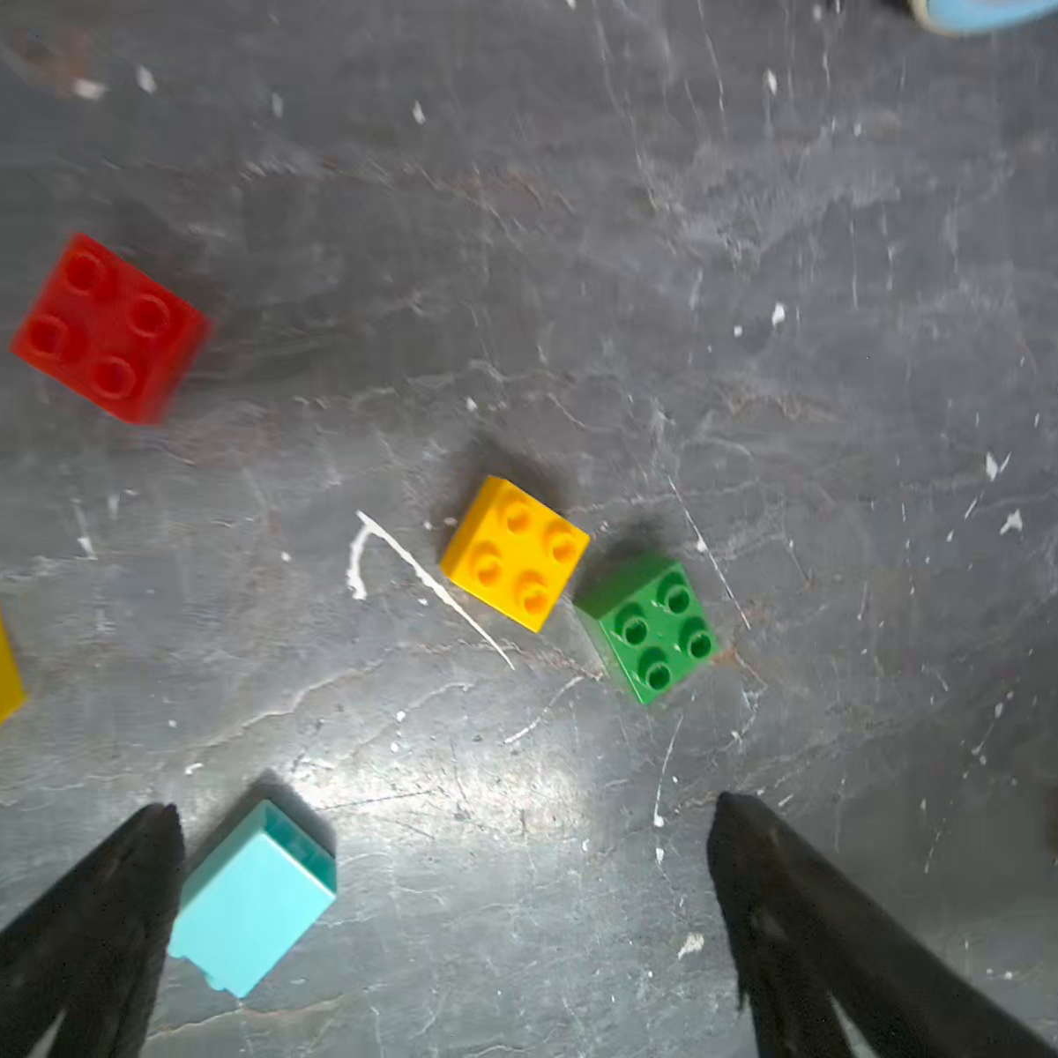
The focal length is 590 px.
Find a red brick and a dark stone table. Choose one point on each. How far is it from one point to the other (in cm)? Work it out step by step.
Red brick: at (108, 324), depth ~ 14.2 cm
Dark stone table: at (888, 413), depth ~ 21.6 cm
Offset across the image ~ 24.2 cm
Depth offset = 21.6 - 14.2 = 7.4 cm
Distance = sqrt(offset across the image**2 + depth offset**2) = sqrt(24.2**2 + 7.4**2) = 25.3 cm
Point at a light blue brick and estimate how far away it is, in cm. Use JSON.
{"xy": [250, 893], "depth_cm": 16.9}
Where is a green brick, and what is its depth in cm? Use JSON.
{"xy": [647, 627], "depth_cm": 17.8}
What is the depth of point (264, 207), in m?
0.165
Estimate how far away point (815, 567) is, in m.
0.216
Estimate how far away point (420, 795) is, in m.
0.193
